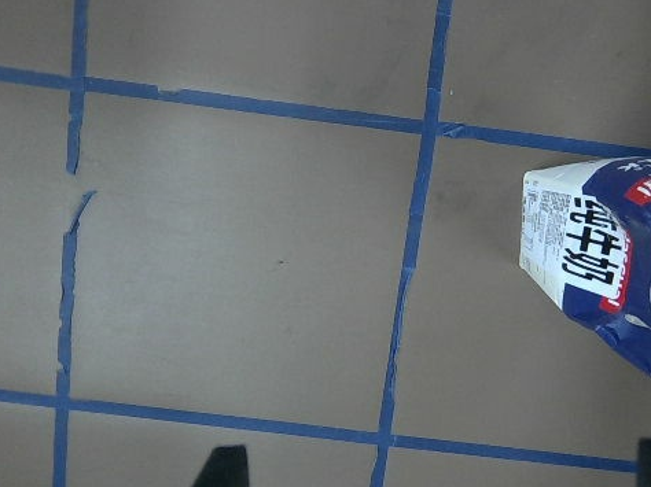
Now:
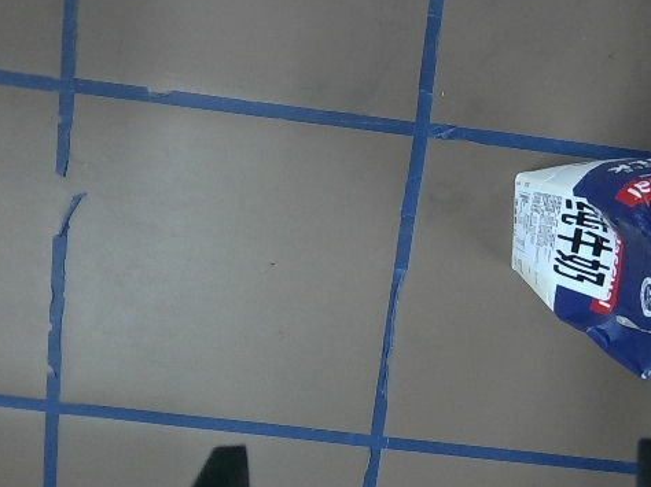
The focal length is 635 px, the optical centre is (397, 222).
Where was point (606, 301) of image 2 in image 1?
[615, 299]
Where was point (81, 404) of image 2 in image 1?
[91, 400]
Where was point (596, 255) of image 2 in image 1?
[605, 254]
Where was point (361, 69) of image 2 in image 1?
[370, 67]
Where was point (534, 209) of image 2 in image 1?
[543, 207]
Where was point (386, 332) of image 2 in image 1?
[394, 330]
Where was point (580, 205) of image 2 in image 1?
[589, 203]
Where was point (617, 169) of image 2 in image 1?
[626, 167]
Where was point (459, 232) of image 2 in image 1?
[467, 231]
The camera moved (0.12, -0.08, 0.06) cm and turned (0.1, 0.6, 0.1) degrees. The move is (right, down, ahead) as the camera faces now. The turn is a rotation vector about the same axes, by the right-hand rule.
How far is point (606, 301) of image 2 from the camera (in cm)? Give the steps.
In image 1: (615, 299)
Lens distortion: small
Corrected for the turn = (615, 299) rotated by (-0.1, -0.6, -0.1) degrees = (608, 299)
Shift in x = 608 − 606 = 2 px, too small to triangulate
Depth by eye ≈ 32.2 cm
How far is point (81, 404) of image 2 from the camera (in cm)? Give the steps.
In image 1: (91, 400)
Lens distortion: small
Corrected for the turn = (91, 400) rotated by (-0.1, -0.6, -0.1) degrees = (83, 403)
Shift in x = 83 − 81 = 2 px, too small to triangulate
Depth by eye ≈ 47.8 cm
